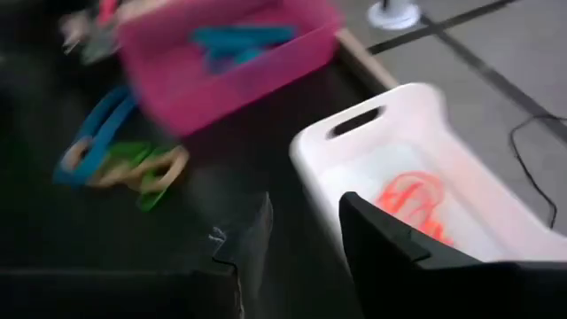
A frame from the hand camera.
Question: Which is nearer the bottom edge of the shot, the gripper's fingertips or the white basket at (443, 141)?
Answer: the gripper's fingertips

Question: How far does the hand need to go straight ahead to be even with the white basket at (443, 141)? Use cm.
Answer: 14.8

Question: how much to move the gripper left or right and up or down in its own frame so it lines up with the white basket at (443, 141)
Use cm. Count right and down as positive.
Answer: 13.3, 2.0

